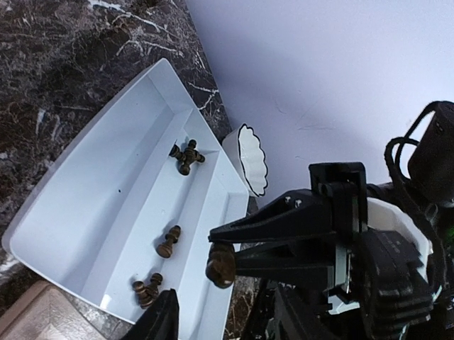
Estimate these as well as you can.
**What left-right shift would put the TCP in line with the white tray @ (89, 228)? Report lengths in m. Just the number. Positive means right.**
-0.115

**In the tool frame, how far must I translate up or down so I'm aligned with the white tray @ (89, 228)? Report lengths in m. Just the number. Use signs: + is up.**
-0.032

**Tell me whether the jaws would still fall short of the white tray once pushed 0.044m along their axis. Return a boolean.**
True

